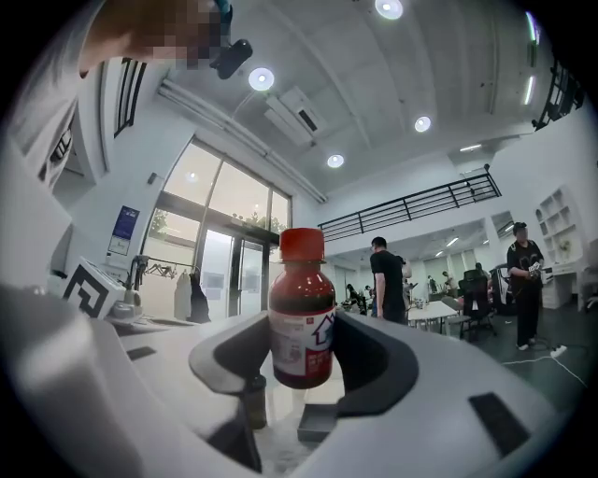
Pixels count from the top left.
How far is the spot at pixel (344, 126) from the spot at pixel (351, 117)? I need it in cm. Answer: 40.1 cm
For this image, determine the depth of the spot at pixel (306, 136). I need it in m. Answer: 3.527 m
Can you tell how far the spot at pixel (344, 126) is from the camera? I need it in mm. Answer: 3841 mm
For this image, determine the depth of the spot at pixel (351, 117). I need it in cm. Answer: 351.6 cm
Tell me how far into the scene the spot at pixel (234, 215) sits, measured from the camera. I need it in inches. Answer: 121.4 in
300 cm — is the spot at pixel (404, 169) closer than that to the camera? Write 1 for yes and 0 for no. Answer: 0
